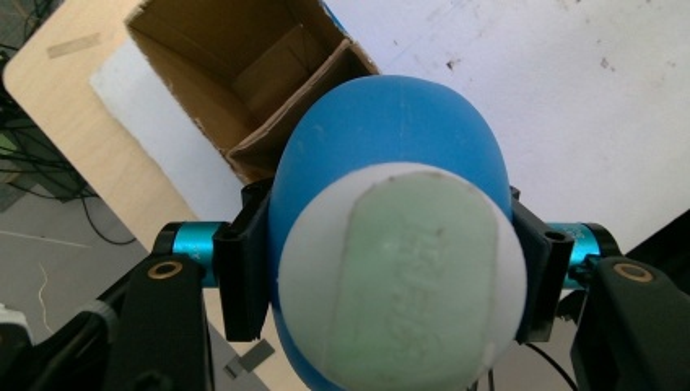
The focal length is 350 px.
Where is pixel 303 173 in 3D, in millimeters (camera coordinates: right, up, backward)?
(-9, 5, -82)

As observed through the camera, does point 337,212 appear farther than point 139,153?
No

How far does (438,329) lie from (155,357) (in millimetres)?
45

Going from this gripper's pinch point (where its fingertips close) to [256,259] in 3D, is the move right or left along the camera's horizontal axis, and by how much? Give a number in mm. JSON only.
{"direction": "left", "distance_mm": 31}

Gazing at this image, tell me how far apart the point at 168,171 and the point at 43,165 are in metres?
1.046

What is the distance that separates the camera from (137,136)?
1.256ft

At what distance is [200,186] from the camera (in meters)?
0.378

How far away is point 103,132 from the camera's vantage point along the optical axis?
15.71 inches

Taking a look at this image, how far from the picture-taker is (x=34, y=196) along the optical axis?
1.186m

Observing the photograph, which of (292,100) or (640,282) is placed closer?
(640,282)

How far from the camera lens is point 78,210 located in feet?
3.866

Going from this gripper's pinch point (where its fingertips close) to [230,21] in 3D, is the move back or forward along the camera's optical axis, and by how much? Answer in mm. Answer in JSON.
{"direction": "forward", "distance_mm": 157}

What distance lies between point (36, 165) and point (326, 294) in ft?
4.669

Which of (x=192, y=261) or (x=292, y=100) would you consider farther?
(x=292, y=100)

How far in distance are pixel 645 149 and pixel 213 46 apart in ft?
1.336

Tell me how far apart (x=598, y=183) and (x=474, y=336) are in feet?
1.201

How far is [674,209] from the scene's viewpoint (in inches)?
13.43

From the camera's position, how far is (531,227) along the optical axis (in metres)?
0.086

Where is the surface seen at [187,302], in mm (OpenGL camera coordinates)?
(-27, -19, -62)

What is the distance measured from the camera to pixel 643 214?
1.128ft

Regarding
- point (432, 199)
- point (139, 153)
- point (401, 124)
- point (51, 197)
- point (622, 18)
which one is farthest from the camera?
point (51, 197)

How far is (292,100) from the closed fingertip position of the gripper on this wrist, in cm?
10.9

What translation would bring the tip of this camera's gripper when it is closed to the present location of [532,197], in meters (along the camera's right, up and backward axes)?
(0.179, 0.003, -0.239)

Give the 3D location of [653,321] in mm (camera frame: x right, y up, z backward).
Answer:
(51, -21, -57)

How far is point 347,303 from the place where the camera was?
2.40 inches

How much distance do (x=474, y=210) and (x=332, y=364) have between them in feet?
0.120

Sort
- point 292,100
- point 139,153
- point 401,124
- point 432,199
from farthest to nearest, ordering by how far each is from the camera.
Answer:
point 139,153, point 292,100, point 401,124, point 432,199
